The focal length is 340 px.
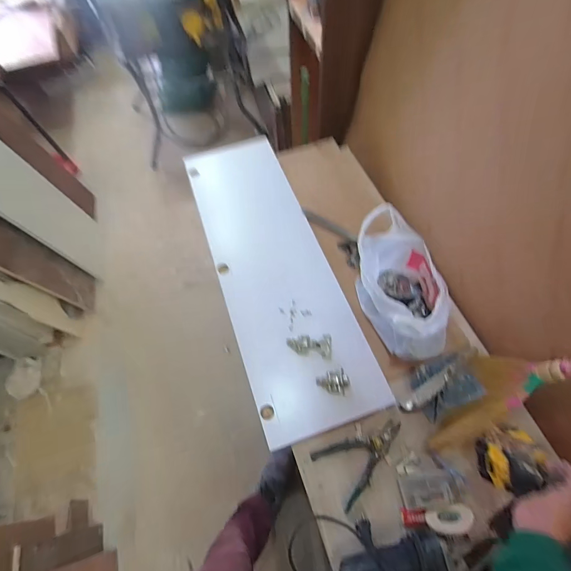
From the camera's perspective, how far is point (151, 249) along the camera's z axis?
5.752ft

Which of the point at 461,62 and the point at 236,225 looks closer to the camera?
the point at 461,62

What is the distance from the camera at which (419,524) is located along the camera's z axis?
2.369ft

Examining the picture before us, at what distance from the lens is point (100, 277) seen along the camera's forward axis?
65.88 inches

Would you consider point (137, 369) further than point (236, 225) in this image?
Yes

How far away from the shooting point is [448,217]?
1.028 m

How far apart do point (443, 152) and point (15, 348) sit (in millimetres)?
1804

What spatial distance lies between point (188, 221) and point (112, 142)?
2.754 feet

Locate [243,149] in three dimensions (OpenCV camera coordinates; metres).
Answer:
(-0.162, -0.522, 1.295)

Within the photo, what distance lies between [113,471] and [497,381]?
1.405m

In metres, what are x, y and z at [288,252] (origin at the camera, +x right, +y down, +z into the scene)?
(0.008, -0.105, 1.084)

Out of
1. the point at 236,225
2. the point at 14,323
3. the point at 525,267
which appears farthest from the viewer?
the point at 14,323

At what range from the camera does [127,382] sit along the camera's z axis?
58.22 inches

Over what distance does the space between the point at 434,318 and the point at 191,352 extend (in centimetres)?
111.7

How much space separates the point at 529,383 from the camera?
75.1cm

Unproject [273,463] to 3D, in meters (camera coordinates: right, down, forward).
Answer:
(-0.043, 0.638, 1.206)

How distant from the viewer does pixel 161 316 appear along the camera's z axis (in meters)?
1.579

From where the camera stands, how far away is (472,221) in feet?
3.140

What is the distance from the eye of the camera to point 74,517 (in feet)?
4.104

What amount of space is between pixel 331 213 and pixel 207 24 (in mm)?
1324

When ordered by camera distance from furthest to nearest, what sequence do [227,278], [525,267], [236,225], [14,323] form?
[14,323], [236,225], [227,278], [525,267]

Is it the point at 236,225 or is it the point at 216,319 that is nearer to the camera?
the point at 236,225

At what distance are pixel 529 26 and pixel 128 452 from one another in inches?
71.19
